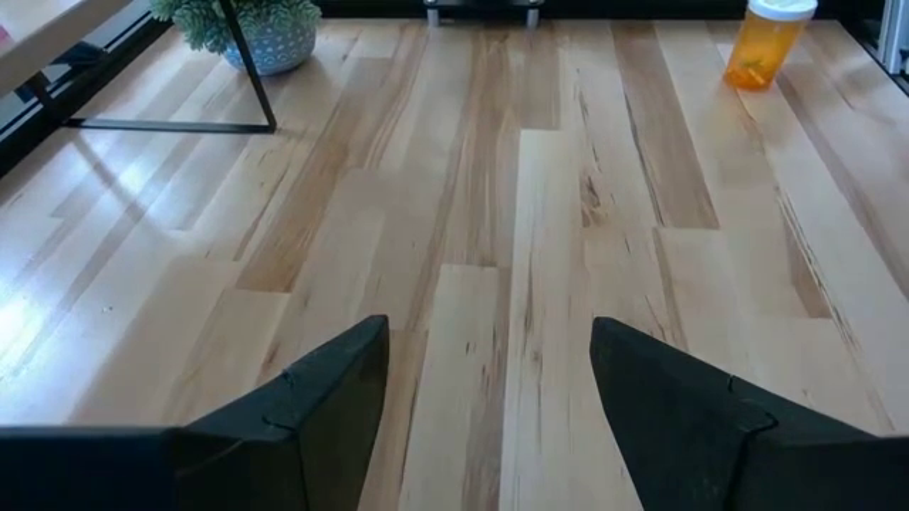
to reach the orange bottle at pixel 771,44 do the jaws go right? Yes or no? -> Yes
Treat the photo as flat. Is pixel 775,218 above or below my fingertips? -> Above
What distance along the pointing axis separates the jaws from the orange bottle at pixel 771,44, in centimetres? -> 31.3 cm
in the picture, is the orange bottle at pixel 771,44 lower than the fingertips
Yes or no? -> No
